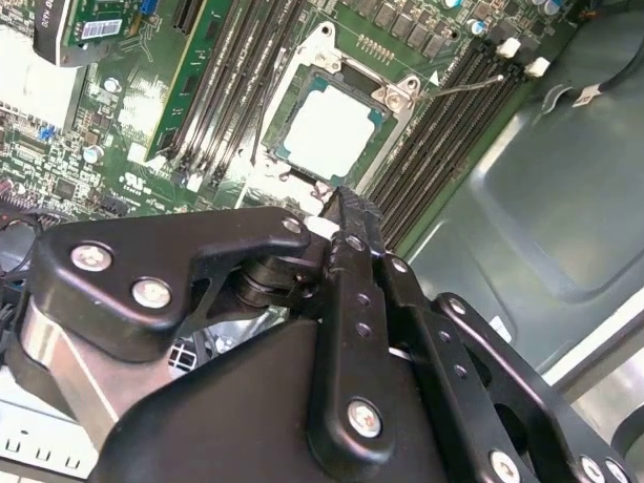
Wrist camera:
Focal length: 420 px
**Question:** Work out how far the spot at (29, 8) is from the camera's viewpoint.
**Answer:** ~214 mm

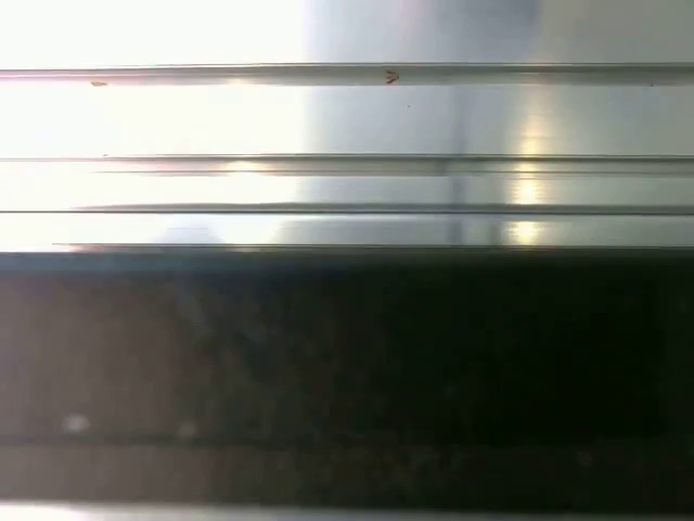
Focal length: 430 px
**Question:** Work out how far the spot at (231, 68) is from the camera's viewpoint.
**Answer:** ~193 mm

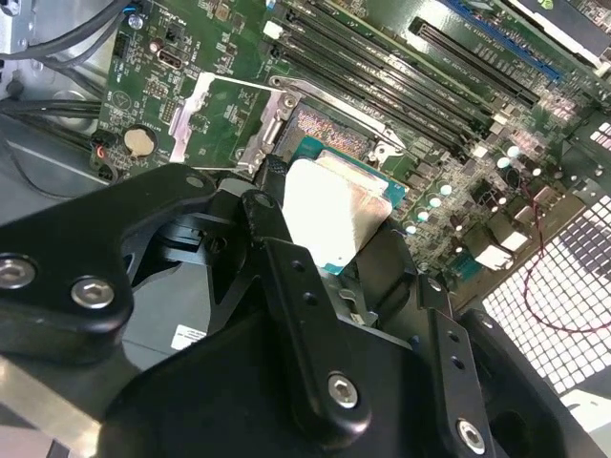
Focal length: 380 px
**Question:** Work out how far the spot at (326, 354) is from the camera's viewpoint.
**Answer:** ~67 mm

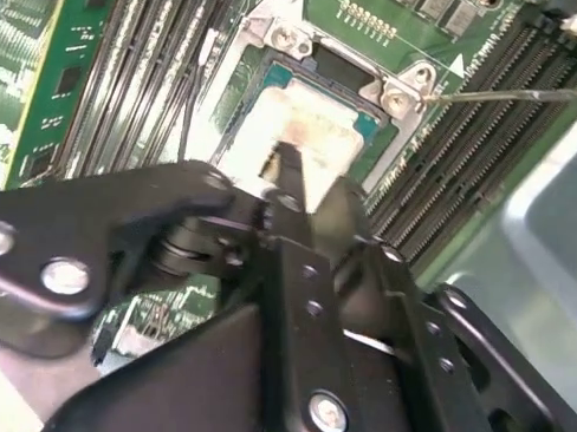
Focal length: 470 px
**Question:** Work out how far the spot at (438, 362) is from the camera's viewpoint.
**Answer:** ~85 mm

